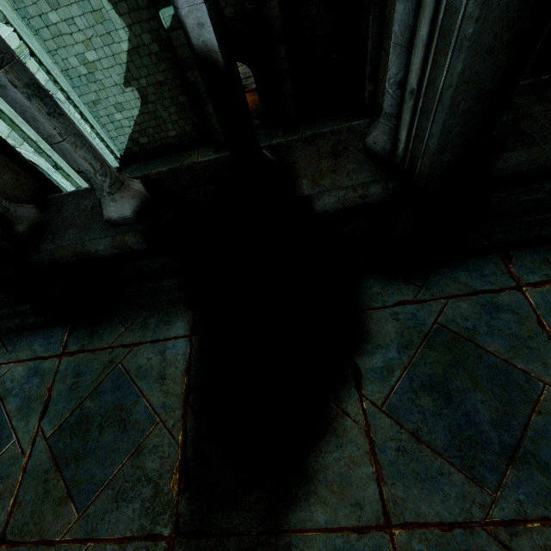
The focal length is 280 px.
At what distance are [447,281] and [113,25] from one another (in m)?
13.3

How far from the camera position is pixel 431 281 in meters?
2.31

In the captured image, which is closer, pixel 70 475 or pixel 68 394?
pixel 70 475

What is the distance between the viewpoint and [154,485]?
6.50ft

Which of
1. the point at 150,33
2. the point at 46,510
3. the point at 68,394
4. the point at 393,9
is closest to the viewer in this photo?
the point at 393,9

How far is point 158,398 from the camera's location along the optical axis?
90.3 inches

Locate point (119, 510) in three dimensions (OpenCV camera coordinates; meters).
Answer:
(-1.10, 1.66, 1.95)

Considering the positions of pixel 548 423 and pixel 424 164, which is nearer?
pixel 424 164

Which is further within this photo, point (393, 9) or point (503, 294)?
point (503, 294)

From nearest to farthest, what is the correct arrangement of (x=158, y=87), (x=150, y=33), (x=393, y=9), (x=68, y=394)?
(x=393, y=9) → (x=68, y=394) → (x=150, y=33) → (x=158, y=87)

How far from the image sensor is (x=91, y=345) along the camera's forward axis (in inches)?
106

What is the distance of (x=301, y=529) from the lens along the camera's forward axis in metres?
1.70

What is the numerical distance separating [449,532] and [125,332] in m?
2.84

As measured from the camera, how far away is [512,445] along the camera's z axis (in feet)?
5.56

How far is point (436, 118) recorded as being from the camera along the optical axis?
51.1 inches

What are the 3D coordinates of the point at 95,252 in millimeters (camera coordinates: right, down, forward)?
(-1309, -166, 2000)

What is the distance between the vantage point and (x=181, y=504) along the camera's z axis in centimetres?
189

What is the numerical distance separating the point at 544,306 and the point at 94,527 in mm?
3609

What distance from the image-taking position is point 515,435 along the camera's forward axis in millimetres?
1715

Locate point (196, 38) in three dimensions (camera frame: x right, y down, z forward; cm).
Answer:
(-34, -102, 118)

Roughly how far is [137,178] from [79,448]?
2.23m

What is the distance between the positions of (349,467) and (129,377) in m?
1.92

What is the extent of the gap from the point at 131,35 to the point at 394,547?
46.7 ft
